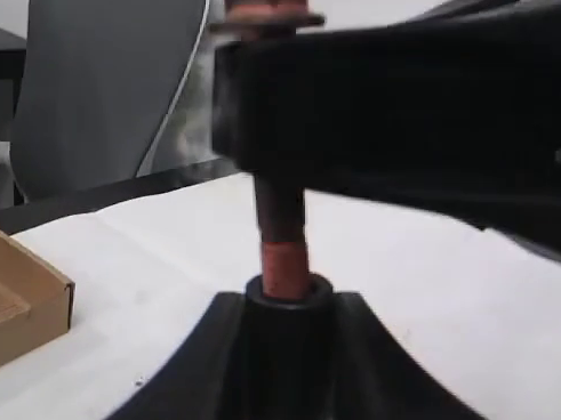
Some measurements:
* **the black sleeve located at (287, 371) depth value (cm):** 11
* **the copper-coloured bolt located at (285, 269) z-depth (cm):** 10
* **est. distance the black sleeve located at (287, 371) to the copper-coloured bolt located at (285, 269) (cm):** 2
